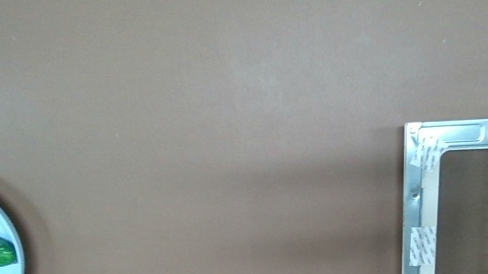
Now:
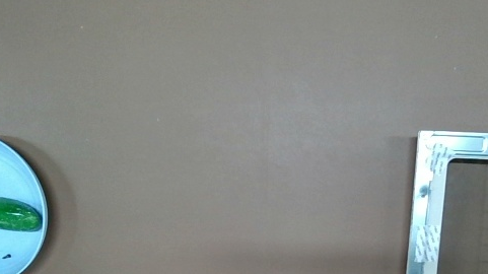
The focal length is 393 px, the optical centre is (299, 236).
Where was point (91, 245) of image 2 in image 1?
[73, 271]
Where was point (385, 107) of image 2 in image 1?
[365, 95]
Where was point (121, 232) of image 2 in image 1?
[100, 257]
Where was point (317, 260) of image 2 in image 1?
[306, 268]
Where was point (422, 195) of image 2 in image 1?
[413, 195]
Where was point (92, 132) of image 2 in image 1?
[51, 155]
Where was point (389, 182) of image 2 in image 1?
[376, 179]
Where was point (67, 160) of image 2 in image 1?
[31, 188]
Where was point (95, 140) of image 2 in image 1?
[56, 164]
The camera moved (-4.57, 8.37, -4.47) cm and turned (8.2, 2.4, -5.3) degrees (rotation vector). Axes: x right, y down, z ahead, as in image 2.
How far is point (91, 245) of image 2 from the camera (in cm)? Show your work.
Match in image 1: (73, 271)
Lens distortion: small
Without the rotation = (73, 271) rotated by (-8.2, -2.4, 5.3) degrees = (41, 307)
Shift in y = 307 - 245 = 62 px
Pixels from centre = 307 - 236 = 71 px
Depth = (focal length * move down - pixels from centre * move ahead) / shift = (393 * 8.37 - 71 * (-4.47)) / 62 = (3289.41 - (-317.37)) / 62 = 3606.78 / 62 = 58.2 cm
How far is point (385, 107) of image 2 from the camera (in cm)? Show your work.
Match in image 1: (365, 95)
Lens distortion: small
Without the rotation = (365, 95) rotated by (-8.2, -2.4, 5.3) degrees = (356, 162)
Shift in y = 162 - 107 = 55 px
Pixels from centre = 162 - 236 = -74 px
Depth = (focal length * move down - pixels from centre * move ahead) / shift = (393 * 8.37 - (-74) * (-4.47)) / 55 = (3289.41 - 330.78) / 55 = 2958.63 / 55 = 53.8 cm
